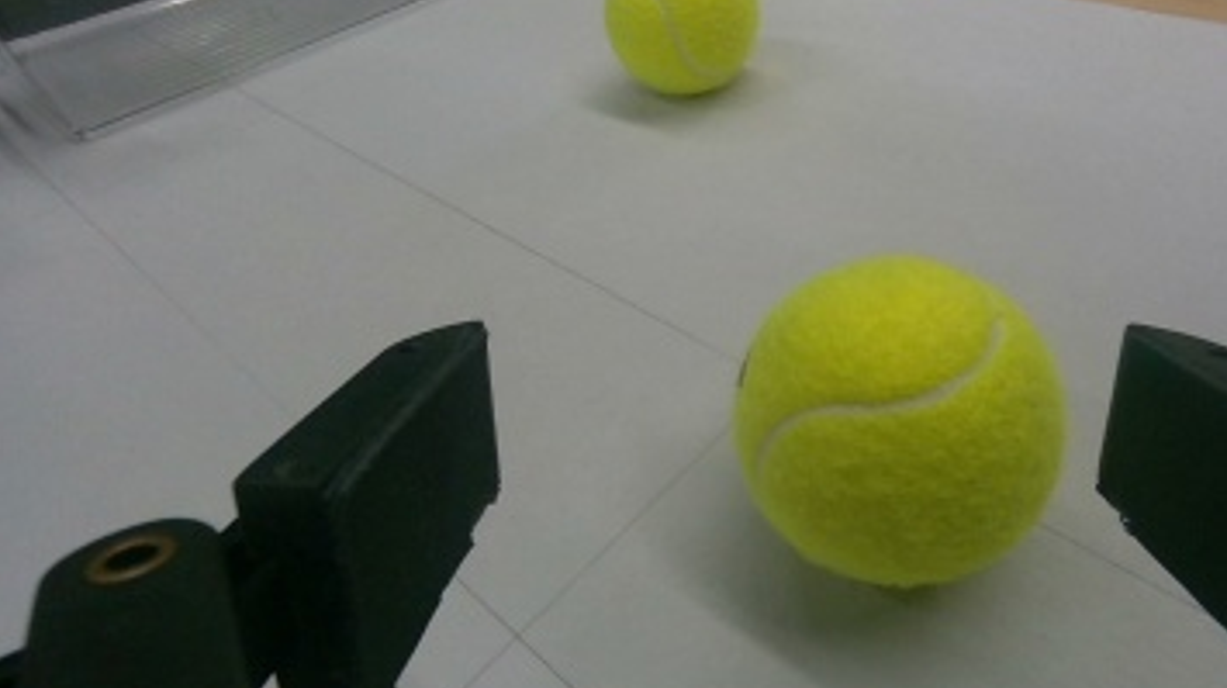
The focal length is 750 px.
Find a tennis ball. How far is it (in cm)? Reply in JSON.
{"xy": [900, 406], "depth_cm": 12.8}
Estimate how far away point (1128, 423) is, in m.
0.09
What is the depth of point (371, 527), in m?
0.07
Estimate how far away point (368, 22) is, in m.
0.44
